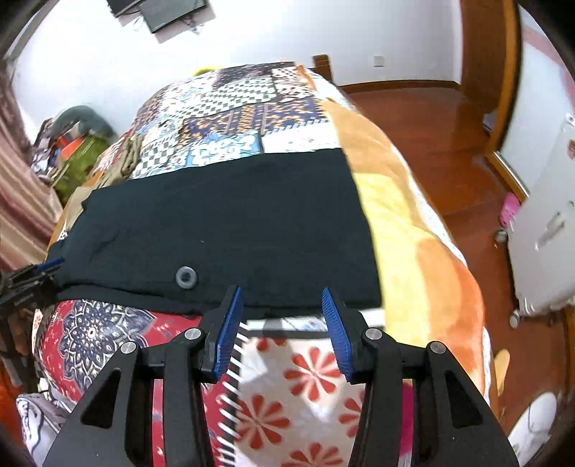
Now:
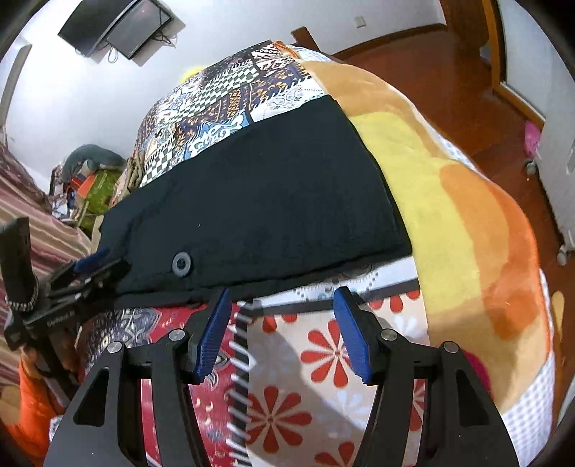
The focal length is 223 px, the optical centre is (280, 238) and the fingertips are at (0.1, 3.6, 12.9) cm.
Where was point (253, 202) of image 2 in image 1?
[259, 234]
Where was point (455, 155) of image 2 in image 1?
[434, 228]
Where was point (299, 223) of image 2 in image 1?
[298, 264]
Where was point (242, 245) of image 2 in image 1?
[244, 272]
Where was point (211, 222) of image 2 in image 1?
[216, 241]
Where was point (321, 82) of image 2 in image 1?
[336, 130]
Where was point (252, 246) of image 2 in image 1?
[253, 275]
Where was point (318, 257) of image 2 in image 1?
[309, 296]
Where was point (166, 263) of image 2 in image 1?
[168, 271]
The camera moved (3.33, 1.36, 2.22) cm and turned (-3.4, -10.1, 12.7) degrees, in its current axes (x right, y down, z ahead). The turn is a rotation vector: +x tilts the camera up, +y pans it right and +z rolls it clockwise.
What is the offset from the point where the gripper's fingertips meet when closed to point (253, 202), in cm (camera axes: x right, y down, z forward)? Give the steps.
Same point in image 1: (259, 234)
Lens distortion: small
Corrected for the turn = (259, 234) rotated by (3.4, 10.1, -12.7) degrees = (296, 221)
Disparity in x = 296 - 253 = 43 px
Pixels from centre = 296 - 280 = 16 px
Depth = (focal length · move right - pixels from centre · move ahead) / disparity = (223 · 3.33 - 16 · 2.22) / 43 = (742.59 - 35.52) / 43 = 707.07 / 43 = 16.4 cm
Right of the camera = (x - centre x) · depth / focal length = (253 - 280) · 16.4 / 223 = -2.0 cm
Down from the camera = (y - centre y) · depth / focal length = (202 - 238) · 16.4 / 223 = -2.6 cm
Offset = (right, down, depth) - fingertips = (-2.0, -2.6, 16.4) - (0.1, 3.6, 12.9) = (-2.1, -6.2, 3.5) cm
Between the fingers? no
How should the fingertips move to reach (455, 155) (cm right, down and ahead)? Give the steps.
Same point in image 1: (434, 228)
Lens distortion: too large to triangulate
Estimated depth ≈ 17.5 cm
Right of the camera ≈ 19.2 cm
Down from the camera ≈ -9.2 cm
Offset = (right, down, depth) - fingertips = (19.2, -9.2, 17.5) - (0.1, 3.6, 12.9) = (19.1, -12.8, 4.6) cm
Between the fingers? no
